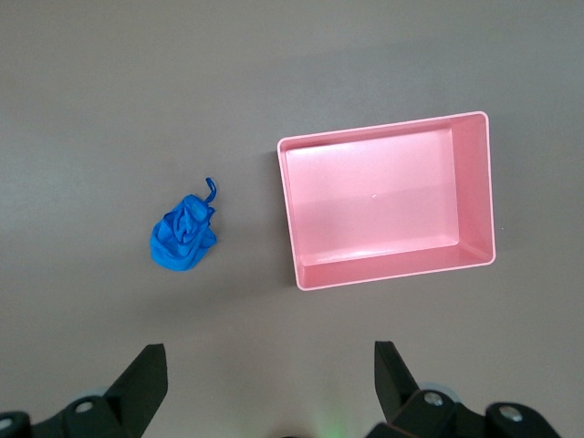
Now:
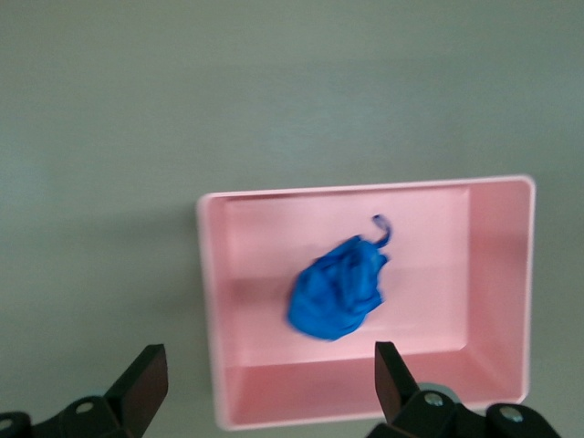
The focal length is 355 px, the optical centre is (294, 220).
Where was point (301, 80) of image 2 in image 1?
[330, 65]
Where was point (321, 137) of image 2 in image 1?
[346, 102]
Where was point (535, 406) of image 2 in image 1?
[513, 284]
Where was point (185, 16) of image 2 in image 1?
[252, 30]
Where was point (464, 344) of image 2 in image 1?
[458, 240]
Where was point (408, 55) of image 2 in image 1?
[401, 40]
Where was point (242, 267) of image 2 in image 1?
[299, 195]
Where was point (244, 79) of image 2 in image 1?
[292, 68]
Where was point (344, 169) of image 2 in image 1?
[363, 122]
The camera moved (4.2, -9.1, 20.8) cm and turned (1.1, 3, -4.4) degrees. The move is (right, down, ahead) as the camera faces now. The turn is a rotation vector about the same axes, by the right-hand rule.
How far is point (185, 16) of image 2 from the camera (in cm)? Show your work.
Same point in image 1: (252, 30)
Lens distortion: small
Corrected for the turn = (252, 30) rotated by (-1.1, -3, 4.4) degrees = (248, 34)
Shift in x = 248 - 185 = 63 px
Pixels from centre = 248 - 294 = -46 px
Depth = (focal length · move right - pixels from centre · move ahead) / shift = (355 · 4.2 - (-46) · 20.8) / 63 = (1491 - (-956.8)) / 63 = 2447.8 / 63 = 38.9 cm
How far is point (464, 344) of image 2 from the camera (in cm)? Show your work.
Same point in image 1: (458, 240)
Lens distortion: small
Corrected for the turn = (458, 240) rotated by (-1.1, -3, 4.4) degrees = (434, 258)
Shift in y = 258 - 344 = -86 px
Pixels from centre = 258 - 220 = 38 px
Depth = (focal length · move down - pixels from centre · move ahead) / shift = (355 · (-9.1) - 38 · 20.8) / (-86) = (-3230.5 - 790.4) / (-86) = -4020.9 / (-86) = 46.8 cm
